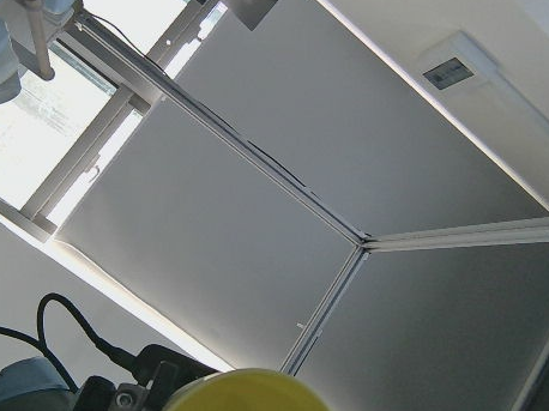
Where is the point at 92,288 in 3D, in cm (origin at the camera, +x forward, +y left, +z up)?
(226.7, 75.5, -34.4)

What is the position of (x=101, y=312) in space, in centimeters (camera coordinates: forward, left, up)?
(227.0, 72.2, -44.5)

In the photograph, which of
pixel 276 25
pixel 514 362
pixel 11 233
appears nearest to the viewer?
pixel 11 233

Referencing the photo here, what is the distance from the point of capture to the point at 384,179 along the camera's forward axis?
283.5 cm

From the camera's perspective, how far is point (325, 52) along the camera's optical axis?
276.4cm

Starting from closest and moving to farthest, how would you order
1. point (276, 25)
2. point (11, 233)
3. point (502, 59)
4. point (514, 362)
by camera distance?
point (11, 233)
point (502, 59)
point (276, 25)
point (514, 362)

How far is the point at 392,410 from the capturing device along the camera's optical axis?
276.7 cm

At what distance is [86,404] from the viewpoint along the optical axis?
12.28 inches

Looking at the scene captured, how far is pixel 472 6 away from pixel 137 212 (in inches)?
63.45

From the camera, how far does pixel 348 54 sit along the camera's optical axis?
2801mm

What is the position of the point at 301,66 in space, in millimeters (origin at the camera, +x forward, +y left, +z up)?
(2725, -128, 669)

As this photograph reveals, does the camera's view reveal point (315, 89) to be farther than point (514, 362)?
No

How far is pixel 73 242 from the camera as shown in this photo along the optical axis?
230.6 cm

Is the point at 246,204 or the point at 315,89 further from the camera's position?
the point at 315,89

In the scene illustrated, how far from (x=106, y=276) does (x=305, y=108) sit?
48.04 inches

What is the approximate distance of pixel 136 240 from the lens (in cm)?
238.5

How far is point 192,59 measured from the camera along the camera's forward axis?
257.1 cm

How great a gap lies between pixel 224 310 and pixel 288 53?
125.7 centimetres

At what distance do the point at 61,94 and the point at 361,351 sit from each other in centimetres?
190.5

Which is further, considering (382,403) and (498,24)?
(382,403)

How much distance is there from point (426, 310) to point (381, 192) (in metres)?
0.639

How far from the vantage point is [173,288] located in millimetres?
2412

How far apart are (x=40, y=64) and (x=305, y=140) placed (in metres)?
2.109
